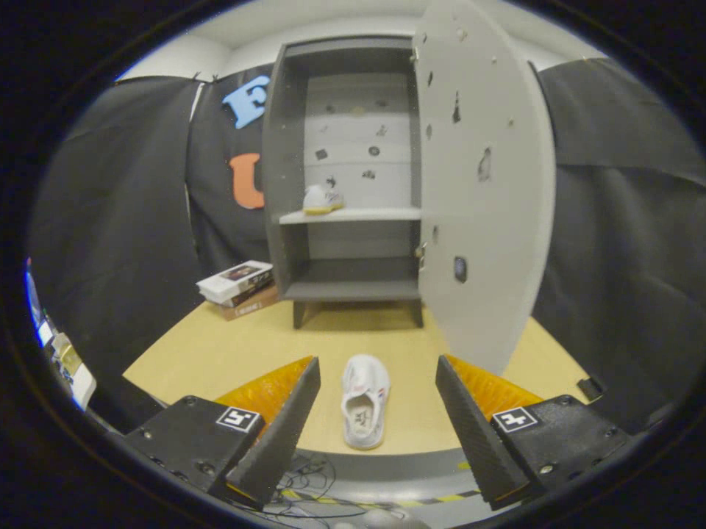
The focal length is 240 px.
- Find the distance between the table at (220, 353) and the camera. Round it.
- approx. 50 centimetres
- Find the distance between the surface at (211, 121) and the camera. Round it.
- approx. 81 centimetres
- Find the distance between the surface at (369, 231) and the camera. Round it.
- approx. 79 centimetres
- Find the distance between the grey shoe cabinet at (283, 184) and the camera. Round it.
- approx. 57 centimetres
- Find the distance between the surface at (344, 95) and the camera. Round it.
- approx. 62 centimetres
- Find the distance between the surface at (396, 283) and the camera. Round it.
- approx. 61 centimetres
